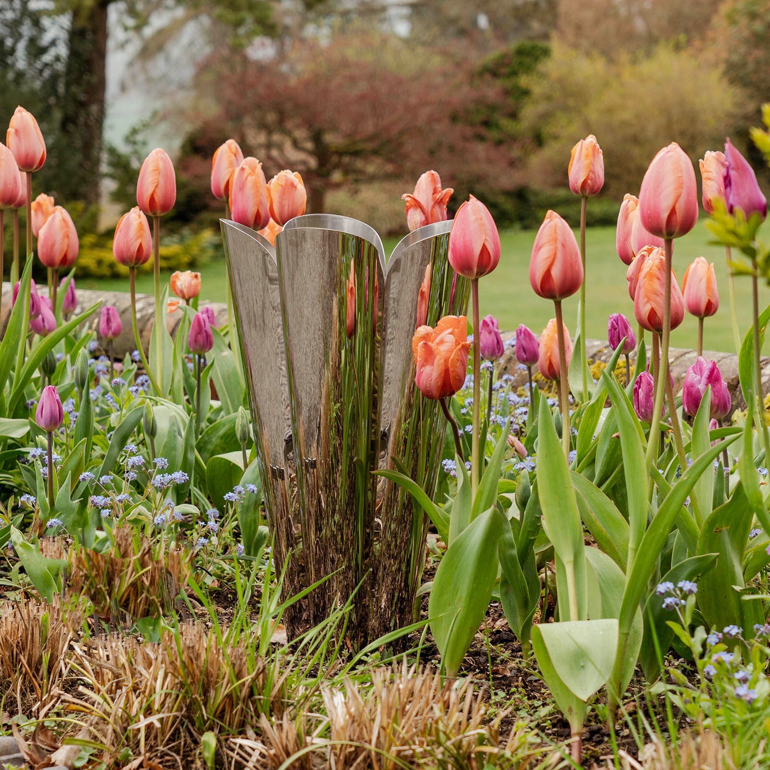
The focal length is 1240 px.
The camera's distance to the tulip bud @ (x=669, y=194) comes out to 80.9 cm.
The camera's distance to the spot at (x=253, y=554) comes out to 111.9 cm.
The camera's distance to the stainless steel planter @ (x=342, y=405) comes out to 93.3 cm.
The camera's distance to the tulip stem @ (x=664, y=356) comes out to 82.9 cm.
